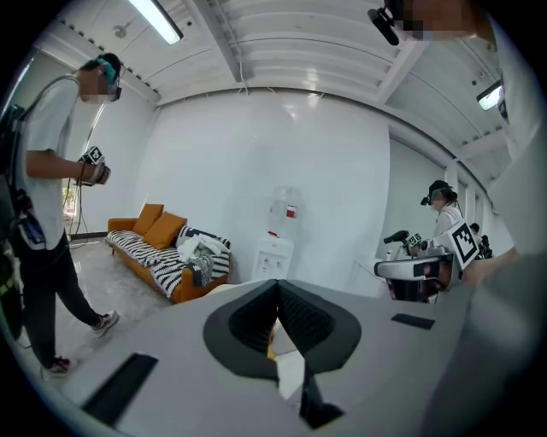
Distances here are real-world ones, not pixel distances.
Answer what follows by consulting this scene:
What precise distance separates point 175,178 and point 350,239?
236.0 cm

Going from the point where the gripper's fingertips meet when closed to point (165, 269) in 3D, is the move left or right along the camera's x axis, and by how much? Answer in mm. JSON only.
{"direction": "left", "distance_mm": 923}

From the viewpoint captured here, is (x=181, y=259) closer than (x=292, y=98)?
Yes

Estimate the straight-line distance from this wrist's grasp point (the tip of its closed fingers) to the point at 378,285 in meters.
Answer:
1.213

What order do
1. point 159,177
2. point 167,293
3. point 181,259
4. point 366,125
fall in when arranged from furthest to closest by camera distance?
point 159,177 → point 366,125 → point 181,259 → point 167,293

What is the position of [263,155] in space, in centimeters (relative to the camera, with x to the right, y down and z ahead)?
(-12.3, -69.3, 136.8)

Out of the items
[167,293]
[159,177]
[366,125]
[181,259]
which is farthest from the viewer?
[159,177]

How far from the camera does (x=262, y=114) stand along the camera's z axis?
1372 millimetres

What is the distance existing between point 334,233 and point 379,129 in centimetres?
149.2

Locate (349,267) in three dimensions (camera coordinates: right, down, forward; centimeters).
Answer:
(83.3, 56.1, 125.5)

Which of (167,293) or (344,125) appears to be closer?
(167,293)

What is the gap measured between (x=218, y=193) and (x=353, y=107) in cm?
207.4

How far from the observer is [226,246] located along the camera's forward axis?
1363 millimetres

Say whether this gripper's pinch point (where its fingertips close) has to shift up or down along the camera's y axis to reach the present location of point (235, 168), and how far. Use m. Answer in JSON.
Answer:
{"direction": "up", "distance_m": 0.617}

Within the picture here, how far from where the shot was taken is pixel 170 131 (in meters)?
1.554

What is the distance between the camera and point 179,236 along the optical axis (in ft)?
4.468

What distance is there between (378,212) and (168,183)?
2750 millimetres

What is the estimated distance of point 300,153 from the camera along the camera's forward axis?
1.319 metres

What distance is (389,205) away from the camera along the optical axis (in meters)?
1.196

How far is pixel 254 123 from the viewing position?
1.384 metres

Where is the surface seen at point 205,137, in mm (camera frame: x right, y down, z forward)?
(-937, -1080, 1467)

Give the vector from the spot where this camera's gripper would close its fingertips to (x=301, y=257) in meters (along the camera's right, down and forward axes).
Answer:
(0.275, 0.376, 1.209)

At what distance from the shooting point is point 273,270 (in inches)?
41.43

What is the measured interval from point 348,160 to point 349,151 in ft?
0.412

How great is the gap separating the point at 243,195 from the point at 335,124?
1.393 meters

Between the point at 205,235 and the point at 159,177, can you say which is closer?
the point at 205,235

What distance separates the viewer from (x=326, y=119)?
1.278 meters
